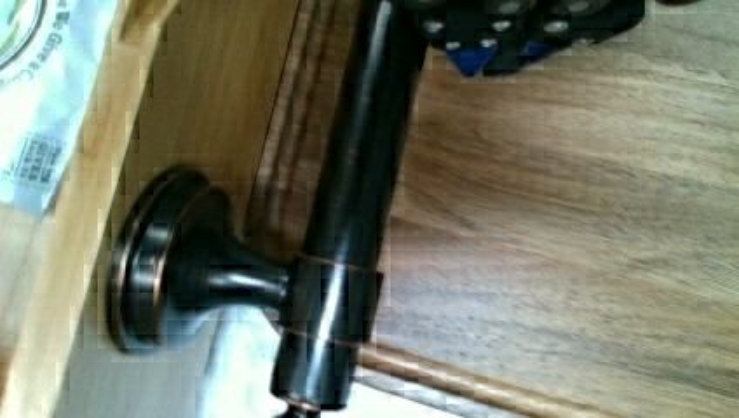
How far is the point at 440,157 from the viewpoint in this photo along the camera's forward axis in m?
0.212

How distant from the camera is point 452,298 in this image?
0.205 meters

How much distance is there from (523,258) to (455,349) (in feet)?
0.141

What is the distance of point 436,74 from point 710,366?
150 mm

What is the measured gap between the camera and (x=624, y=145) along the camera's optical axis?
0.208 m

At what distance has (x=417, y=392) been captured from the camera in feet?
0.662

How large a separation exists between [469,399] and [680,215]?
10.5 centimetres

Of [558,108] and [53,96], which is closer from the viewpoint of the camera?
[53,96]

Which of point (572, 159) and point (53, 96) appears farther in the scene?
point (572, 159)

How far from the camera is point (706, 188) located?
0.204m

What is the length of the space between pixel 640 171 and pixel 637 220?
0.74 inches

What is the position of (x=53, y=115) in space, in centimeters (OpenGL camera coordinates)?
(-10.7, 2.9, -17.8)

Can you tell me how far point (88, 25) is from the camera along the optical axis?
0.594 ft

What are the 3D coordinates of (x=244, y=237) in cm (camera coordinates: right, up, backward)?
(-5.3, -1.4, -21.4)

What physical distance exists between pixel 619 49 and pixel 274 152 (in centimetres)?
14.3

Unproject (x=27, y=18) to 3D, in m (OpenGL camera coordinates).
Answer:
(-0.117, 0.062, -0.179)

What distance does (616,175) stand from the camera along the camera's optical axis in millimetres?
207

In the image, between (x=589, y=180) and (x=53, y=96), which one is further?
(x=589, y=180)

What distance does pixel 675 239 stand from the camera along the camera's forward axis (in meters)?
0.202

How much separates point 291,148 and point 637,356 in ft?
0.501

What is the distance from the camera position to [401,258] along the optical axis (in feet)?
0.683
